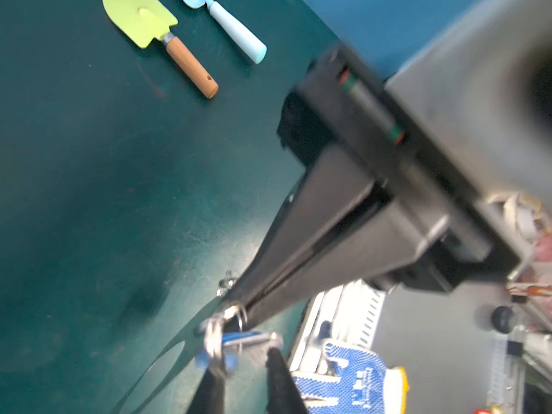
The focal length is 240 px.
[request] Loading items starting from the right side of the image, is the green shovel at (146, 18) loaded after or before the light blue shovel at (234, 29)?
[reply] after
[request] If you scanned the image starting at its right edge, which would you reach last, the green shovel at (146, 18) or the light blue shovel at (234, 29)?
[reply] the green shovel
